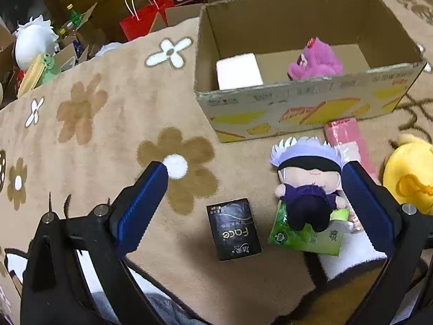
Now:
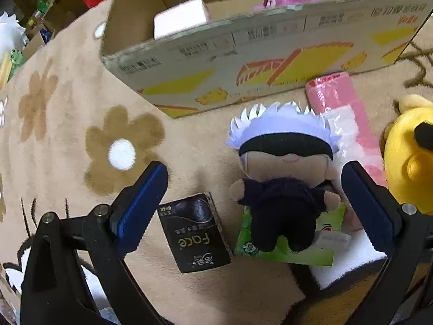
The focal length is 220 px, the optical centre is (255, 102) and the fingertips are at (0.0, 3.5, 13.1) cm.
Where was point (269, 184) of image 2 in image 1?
[300, 188]
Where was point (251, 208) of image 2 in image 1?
[286, 205]
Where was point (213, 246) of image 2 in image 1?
[250, 238]
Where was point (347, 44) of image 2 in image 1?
[356, 99]
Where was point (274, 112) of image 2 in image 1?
[304, 142]
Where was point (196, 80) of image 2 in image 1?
[254, 116]
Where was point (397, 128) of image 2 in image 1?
[393, 157]
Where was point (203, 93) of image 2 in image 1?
[254, 125]
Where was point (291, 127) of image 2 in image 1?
[315, 152]
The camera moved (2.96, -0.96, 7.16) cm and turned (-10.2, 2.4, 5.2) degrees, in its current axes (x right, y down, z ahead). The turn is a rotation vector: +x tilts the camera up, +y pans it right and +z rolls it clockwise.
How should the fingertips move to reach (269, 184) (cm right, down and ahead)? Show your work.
In image 1: (300, 188)
Lens distortion: too large to triangulate
Depth: about 12.2 cm
Right of the camera: about 0.9 cm
Down from the camera: about 4.8 cm
Offset = (right, down, depth) - fingertips = (0.9, 4.8, 12.2) - (0.0, 3.5, 13.1) = (0.9, 1.3, -0.9) cm
If I closed now, would that point be between the fingertips? maybe
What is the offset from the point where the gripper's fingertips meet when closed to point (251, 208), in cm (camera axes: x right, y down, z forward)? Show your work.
In image 1: (286, 205)
Lens distortion: significant, but it mostly cancels in the depth
Without the rotation = (286, 205) rotated by (10.2, -2.4, -5.2) degrees = (282, 158)
Disparity in y = 158 - 208 = -50 px
Pixels from centre = 158 - 102 = 56 px
Depth = (focal length * move down - pixels from centre * move ahead) / disparity = (220 * (-0.96) - 56 * 7.16) / (-50) = (-211.2 - 400.96) / (-50) = -612.16 / (-50) = 12.2 cm
Right of the camera: about -0.2 cm
Down from the camera: about 6.5 cm
Offset = (right, down, depth) - fingertips = (-0.2, 6.5, 12.2) - (0.0, 3.5, 13.1) = (-0.2, 3.0, -0.9) cm
If I closed now, would that point be between the fingertips? no
